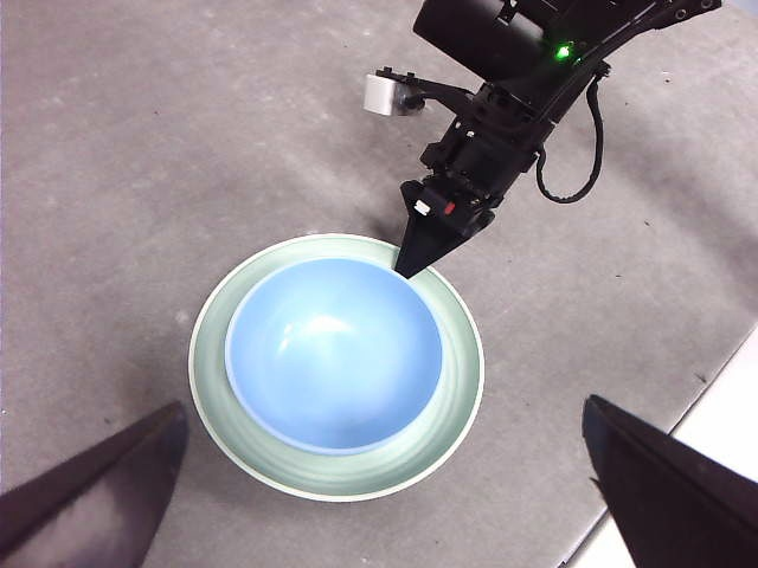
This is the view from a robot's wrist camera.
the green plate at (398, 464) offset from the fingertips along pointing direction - 17.1 centimetres.
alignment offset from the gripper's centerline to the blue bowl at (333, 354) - Left by 4.0 centimetres; down by 11.2 centimetres.
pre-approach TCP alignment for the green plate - Right by 0.6 centimetres; down by 15.3 centimetres.
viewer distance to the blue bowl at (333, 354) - 38.7 centimetres.
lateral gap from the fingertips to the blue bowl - Left by 4.0 centimetres.
